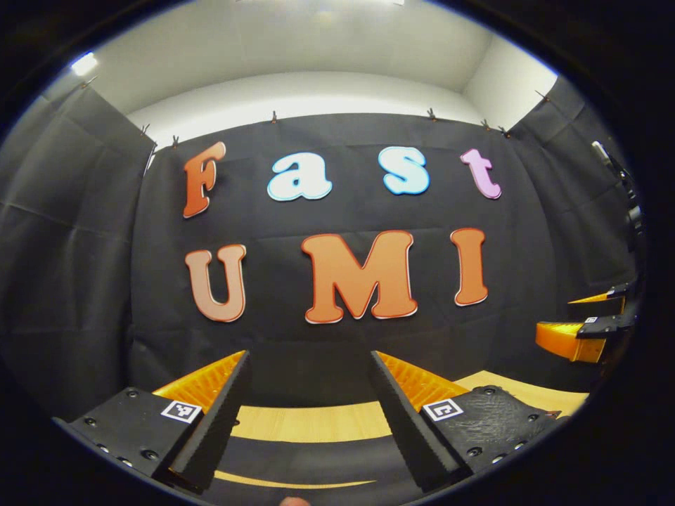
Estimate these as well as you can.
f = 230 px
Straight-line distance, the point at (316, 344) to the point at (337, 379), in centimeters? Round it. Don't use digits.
eighteen centimetres

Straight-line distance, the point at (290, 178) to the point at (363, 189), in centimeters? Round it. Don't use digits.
twenty-eight centimetres

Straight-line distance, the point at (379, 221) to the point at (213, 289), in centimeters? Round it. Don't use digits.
sixty-eight centimetres

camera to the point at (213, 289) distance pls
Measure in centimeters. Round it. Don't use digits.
seventy-six centimetres

